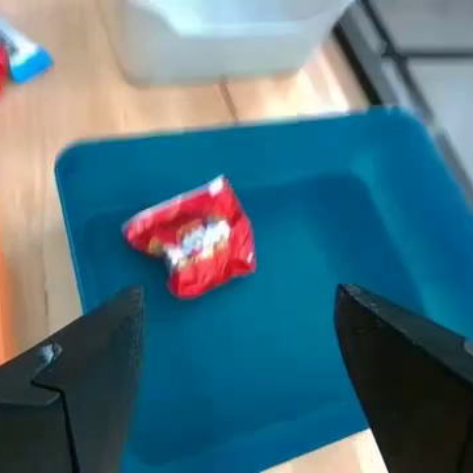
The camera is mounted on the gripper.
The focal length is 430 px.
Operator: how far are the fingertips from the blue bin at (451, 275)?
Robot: 24.9 cm
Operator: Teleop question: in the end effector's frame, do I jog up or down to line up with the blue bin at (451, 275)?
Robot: down
